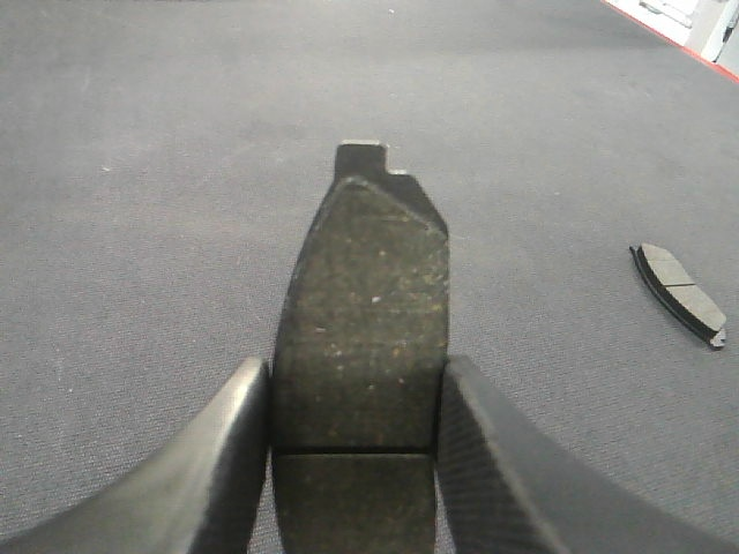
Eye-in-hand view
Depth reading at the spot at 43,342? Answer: About 37.8 cm.
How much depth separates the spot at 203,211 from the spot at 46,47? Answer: The spot at 46,47 is farther by 19.6 cm.
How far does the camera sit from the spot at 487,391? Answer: It's roughly 9.9 cm from the lens.
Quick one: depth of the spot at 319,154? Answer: About 58.2 cm from the camera.
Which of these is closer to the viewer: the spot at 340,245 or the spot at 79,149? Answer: It looks like the spot at 340,245 is nearer.
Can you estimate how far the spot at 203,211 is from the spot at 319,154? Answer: Looks like 14.5 cm.
